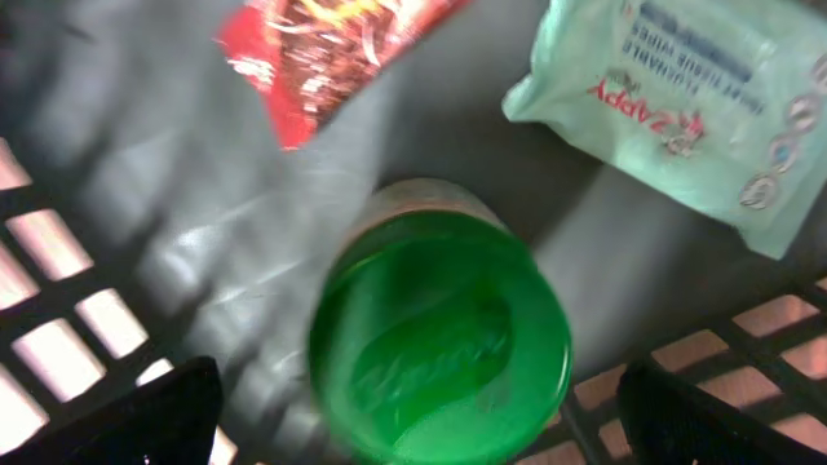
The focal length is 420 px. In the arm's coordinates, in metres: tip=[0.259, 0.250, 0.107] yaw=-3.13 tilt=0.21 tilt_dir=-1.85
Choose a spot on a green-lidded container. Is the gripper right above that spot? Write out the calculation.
Green-lidded container: at (439, 337)
Spot straight below the gripper: (410, 364)
Gap right in the image: about 0.007 m
Gap up in the image: about 0.007 m
Image right, in the arm's axes = (cos(yaw), sin(yaw)) = (cos(-3.13), sin(-3.13)) = (-1.000, -0.012)
Image up, in the arm's axes = (-sin(yaw), cos(yaw)) = (0.012, -1.000)
Move = gap right * image right + gap up * image up = 0.007 * (-1.000, -0.012) + 0.007 * (0.012, -1.000) = (-0.007, -0.007) m
Target = tip + move = (0.259, 0.250) + (-0.007, -0.007) = (0.252, 0.243) m
Distance to move = sqrt((-0.007)^2 + (-0.007)^2) = 0.010 m
Lined up (within 0.02 m)? 0.010 < 0.02, so yes
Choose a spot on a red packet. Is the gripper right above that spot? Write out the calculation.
Red packet: at (322, 51)
Spot straight below the gripper: (410, 364)
Gap right in the image: about -0.028 m
Gap up in the image: about 0.080 m
Image right, in the arm's axes = (cos(yaw), sin(yaw)) = (cos(-3.13), sin(-3.13)) = (-1.000, -0.012)
Image up, in the arm's axes = (-sin(yaw), cos(yaw)) = (0.012, -1.000)
Move = gap right * image right + gap up * image up = -0.028 * (-1.000, -0.012) + 0.080 * (0.012, -1.000) = (0.029, -0.080) m
Target = tip + move = (0.259, 0.250) + (0.029, -0.080) = (0.288, 0.170) m
Distance to move = sqrt(0.029^2 + (-0.080)^2) = 0.085 m
Lined up (within 0.02 m)? 0.085 >= 0.02, so no
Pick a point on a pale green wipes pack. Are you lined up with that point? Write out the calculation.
Pale green wipes pack: at (685, 118)
Spot straight below the gripper: (410, 364)
Gap right in the image: about 0.099 m
Gap up in the image: about 0.060 m
Image right, in the arm's axes = (cos(yaw), sin(yaw)) = (cos(-3.13), sin(-3.13)) = (-1.000, -0.012)
Image up, in the arm's axes = (-sin(yaw), cos(yaw)) = (0.012, -1.000)
Move = gap right * image right + gap up * image up = 0.099 * (-1.000, -0.012) + 0.060 * (0.012, -1.000) = (-0.098, -0.061) m
Target = tip + move = (0.259, 0.250) + (-0.098, -0.061) = (0.161, 0.189) m
Distance to move = sqrt((-0.098)^2 + (-0.061)^2) = 0.115 m
Lined up (within 0.02 m)? 0.115 >= 0.02, so no
